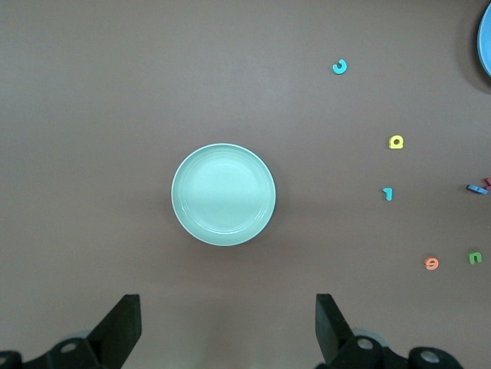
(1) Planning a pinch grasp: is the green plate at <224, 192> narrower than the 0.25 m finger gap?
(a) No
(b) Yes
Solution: (b)
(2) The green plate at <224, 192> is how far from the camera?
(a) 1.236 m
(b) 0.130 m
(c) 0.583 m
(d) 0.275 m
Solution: (c)
